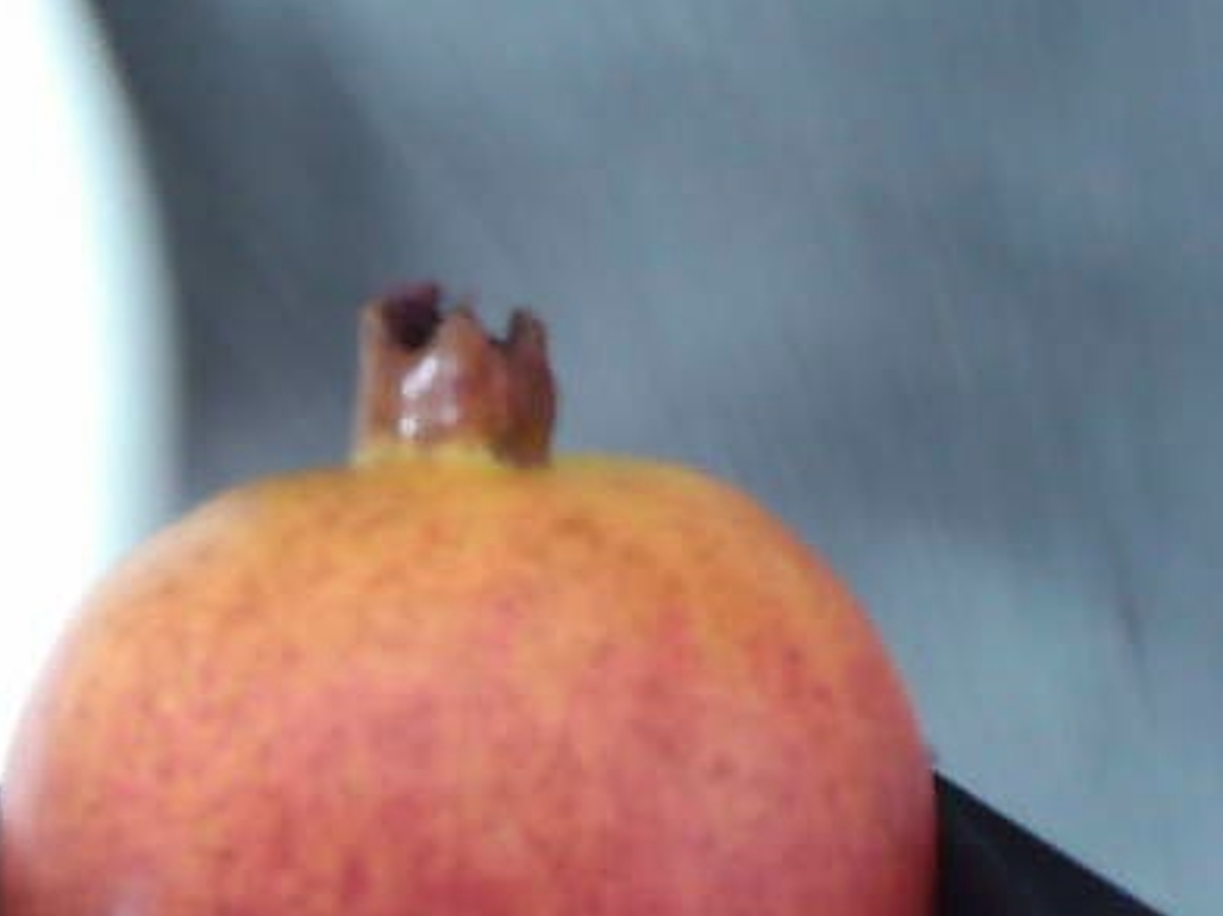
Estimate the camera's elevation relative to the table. 18.0 cm
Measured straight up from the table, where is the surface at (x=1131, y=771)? 0.0 cm
